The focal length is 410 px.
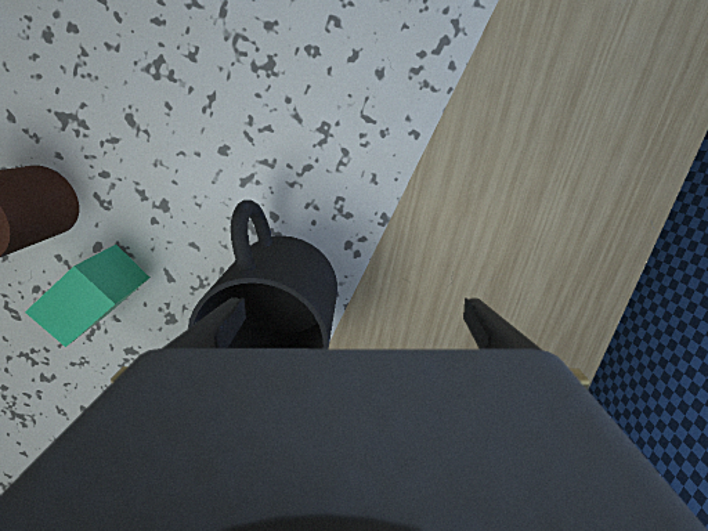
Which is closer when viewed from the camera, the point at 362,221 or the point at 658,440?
the point at 362,221

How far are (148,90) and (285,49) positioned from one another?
0.10 meters

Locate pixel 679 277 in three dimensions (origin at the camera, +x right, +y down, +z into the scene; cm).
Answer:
(32.3, 1.2, 41.0)

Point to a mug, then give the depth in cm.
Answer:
(268, 303), 32.7 cm

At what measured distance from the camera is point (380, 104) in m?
0.28

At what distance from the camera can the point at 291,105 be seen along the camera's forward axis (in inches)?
11.02

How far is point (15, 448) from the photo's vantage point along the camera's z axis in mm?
390

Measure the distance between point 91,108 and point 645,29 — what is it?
0.37 m

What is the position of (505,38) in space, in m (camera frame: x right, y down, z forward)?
(0.096, -0.145, 0.263)

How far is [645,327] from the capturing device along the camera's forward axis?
44.3 centimetres

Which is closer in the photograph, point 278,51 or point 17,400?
point 278,51

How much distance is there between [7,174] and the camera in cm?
26.4

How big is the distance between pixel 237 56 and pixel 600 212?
275mm

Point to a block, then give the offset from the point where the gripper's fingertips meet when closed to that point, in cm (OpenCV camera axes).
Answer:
(87, 295), offset (-17.9, 0.4, 12.4)

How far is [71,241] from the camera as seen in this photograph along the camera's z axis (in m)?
0.32

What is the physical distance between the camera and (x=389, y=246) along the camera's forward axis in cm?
31.3

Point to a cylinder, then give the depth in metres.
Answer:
(33, 206), 0.266 metres

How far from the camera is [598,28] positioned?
0.26 metres

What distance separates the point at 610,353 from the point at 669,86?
1.065ft
